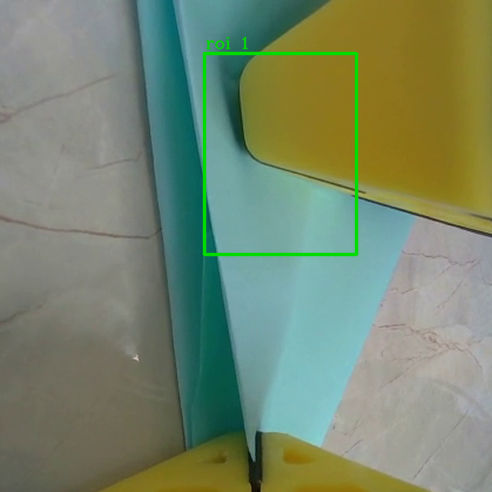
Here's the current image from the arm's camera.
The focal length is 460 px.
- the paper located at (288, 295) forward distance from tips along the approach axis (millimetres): 22
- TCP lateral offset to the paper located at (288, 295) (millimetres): right by 7
